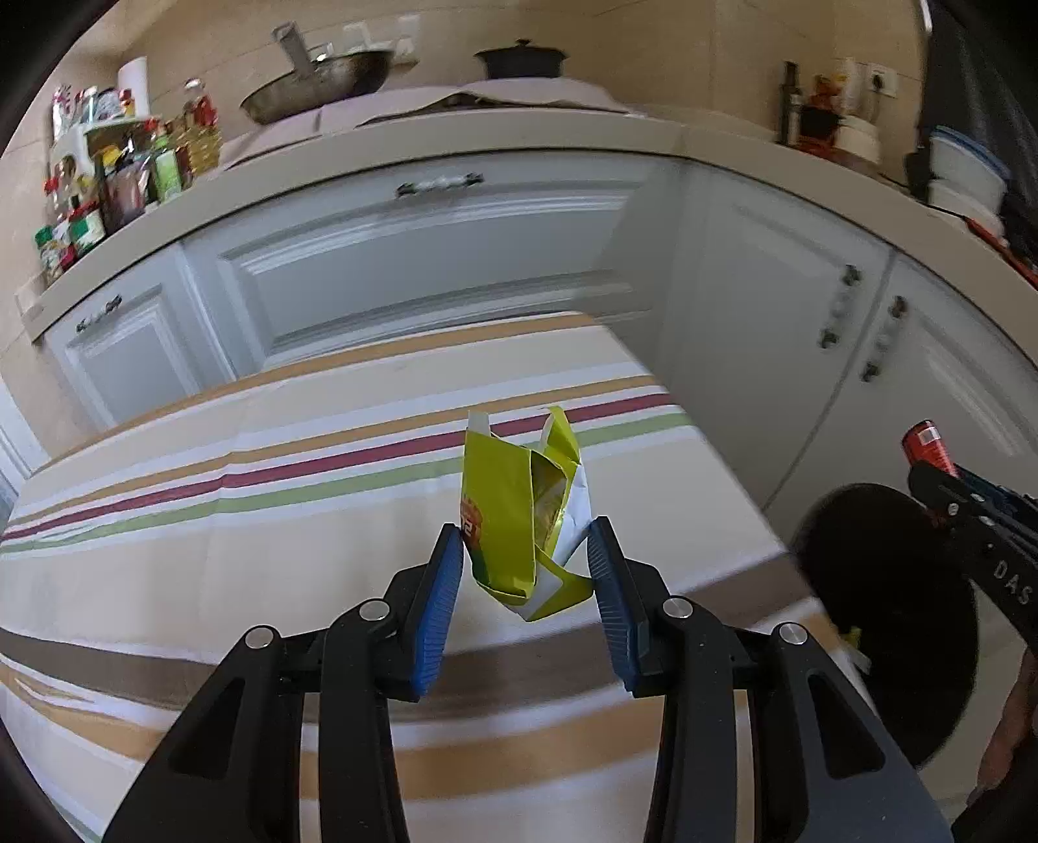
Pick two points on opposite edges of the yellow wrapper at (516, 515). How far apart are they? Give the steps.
Real size ≈ 3.8 cm
Opposite edges: (461, 519), (590, 510)
Size in the image = √((590 - 461)² + (519 - 510)²) = 129 px
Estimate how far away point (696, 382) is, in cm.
70.7
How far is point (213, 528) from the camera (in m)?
0.174
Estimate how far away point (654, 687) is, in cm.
6.4
